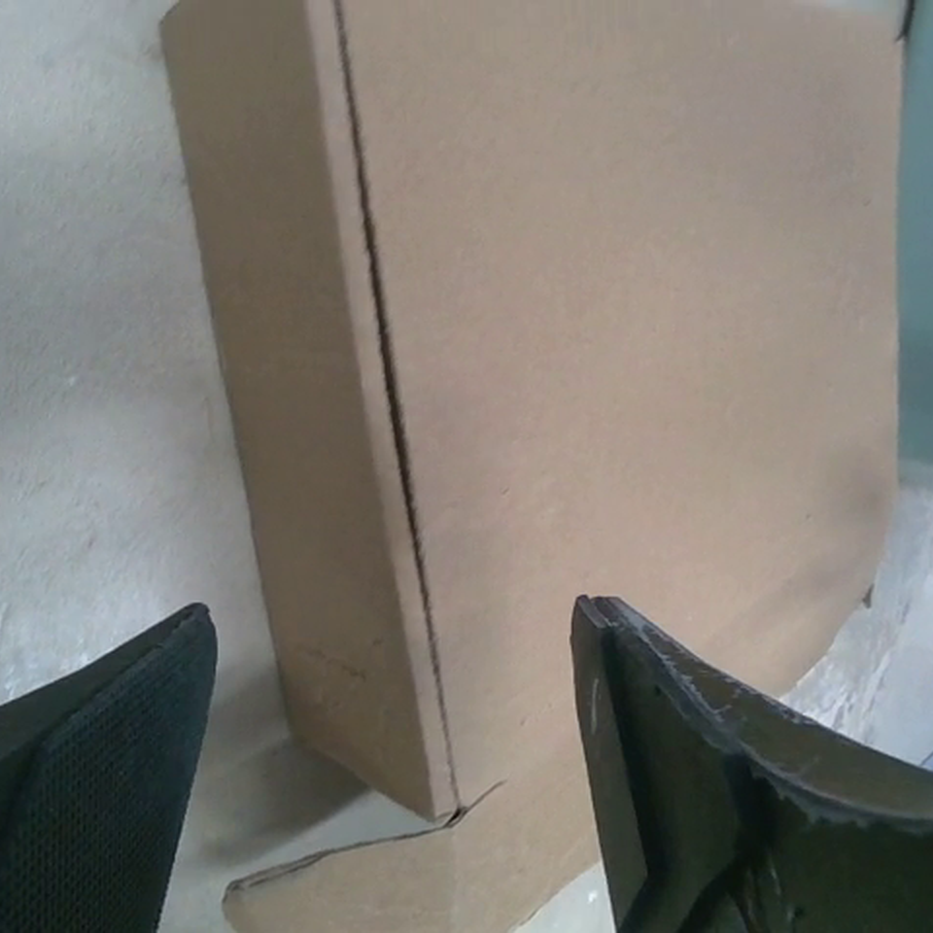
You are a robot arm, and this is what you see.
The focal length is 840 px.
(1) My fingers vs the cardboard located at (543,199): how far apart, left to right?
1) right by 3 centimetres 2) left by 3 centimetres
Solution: 1) right by 3 centimetres
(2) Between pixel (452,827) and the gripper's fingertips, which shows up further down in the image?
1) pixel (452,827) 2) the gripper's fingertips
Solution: 1) pixel (452,827)
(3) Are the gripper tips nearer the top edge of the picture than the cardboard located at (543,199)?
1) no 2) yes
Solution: 1) no
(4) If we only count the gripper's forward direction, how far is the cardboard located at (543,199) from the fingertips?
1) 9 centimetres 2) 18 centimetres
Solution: 1) 9 centimetres
